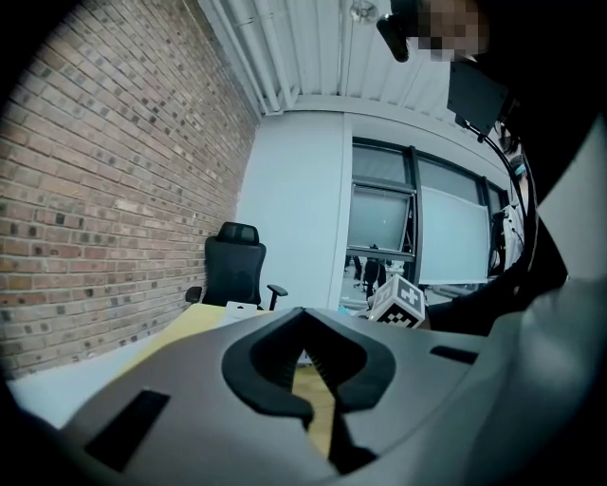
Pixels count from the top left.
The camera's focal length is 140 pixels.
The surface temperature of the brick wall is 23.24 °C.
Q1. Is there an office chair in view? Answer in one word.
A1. Yes

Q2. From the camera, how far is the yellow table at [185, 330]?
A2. 0.29 metres

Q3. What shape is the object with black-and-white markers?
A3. It is shaped like a cube.

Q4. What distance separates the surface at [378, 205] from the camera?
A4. 1.67 metres

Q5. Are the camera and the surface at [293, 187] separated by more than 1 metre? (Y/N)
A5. Y

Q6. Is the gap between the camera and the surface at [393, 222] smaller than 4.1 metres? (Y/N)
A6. Y

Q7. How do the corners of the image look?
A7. The corners are dark, as the wide-angle view fades to black around the edges.

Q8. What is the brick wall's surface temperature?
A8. The brick wall's surface temperature is 23.24 °C.

